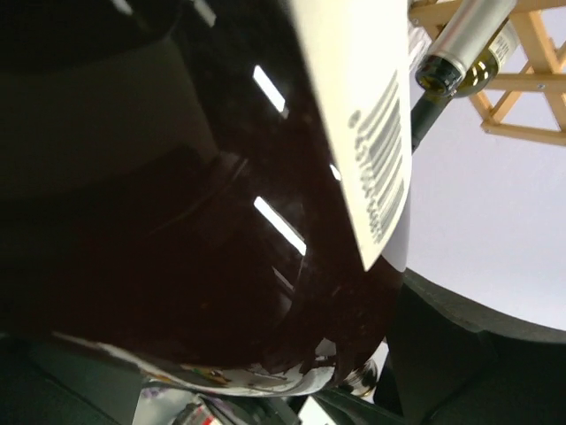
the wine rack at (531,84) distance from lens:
352 mm.
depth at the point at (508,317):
81 mm.
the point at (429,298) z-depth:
93 mm.
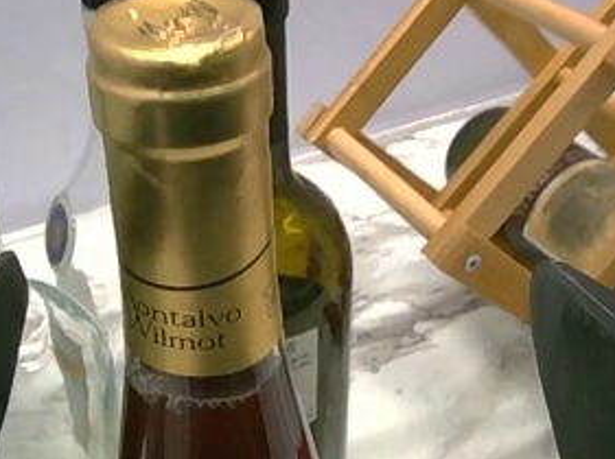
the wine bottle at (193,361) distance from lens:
157 mm.
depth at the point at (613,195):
462 mm.
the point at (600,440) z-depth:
117 mm.
